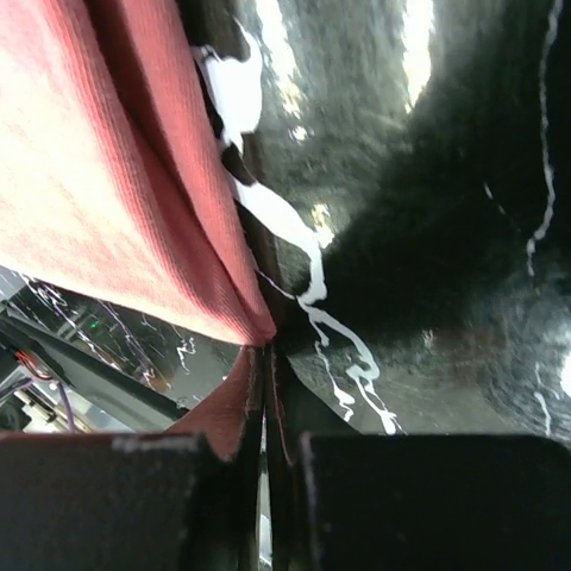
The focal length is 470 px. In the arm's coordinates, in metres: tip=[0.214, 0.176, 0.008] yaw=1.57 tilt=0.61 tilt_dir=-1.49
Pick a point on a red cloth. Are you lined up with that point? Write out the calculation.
Red cloth: pixel (86, 189)
Going straight down, the gripper lands at: (268, 344)
Offset right in the image ≈ -0.043 m
Offset up in the image ≈ 0.055 m
Image right, in the arm's axes = (cos(yaw), sin(yaw)) = (cos(1.57), sin(1.57)) = (0.001, 1.000)
Image up, in the arm's axes = (-sin(yaw), cos(yaw)) = (-1.000, 0.001)
Move = offset right × image right + offset up × image up = -0.043 × (0.001, 1.000) + 0.055 × (-1.000, 0.001) = (-0.055, -0.043) m
New position = tip + move = (0.214, 0.176) + (-0.055, -0.043) = (0.159, 0.133) m
Distance to move = √((-0.055)² + (-0.043)²) = 0.070 m
Lined up (within 0.02 m)? 0.070 ≥ 0.02, so no
